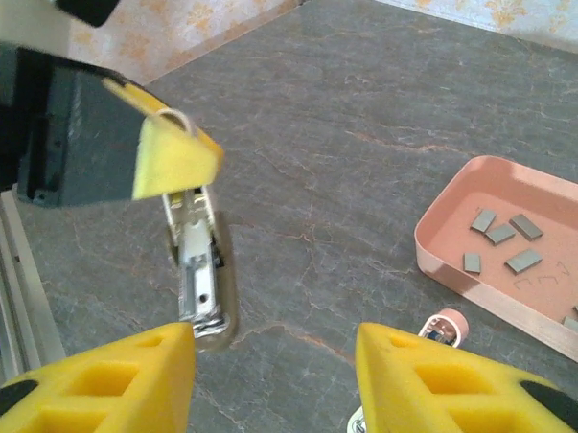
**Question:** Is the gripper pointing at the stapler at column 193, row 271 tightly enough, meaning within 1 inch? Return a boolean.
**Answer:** False

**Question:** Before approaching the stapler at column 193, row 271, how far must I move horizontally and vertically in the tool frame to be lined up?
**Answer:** It's 4.0 centimeters to the left and 3.6 centimeters down in the gripper's frame.

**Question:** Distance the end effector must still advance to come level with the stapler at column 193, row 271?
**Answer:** That'd be 7.7 centimeters.

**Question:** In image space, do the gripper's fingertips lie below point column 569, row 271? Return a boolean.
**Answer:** True.

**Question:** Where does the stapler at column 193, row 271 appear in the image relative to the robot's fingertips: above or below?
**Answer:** In the image, the stapler at column 193, row 271 is above the robot's fingertips.

